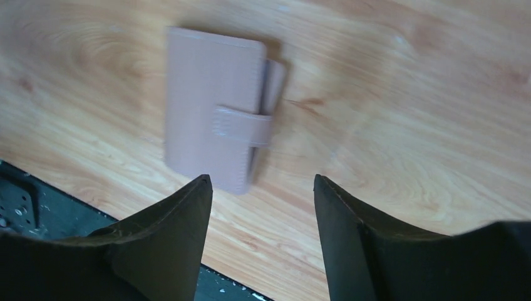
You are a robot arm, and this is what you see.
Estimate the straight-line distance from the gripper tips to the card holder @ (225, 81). approx 66 millimetres
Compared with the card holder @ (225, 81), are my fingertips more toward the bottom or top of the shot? bottom
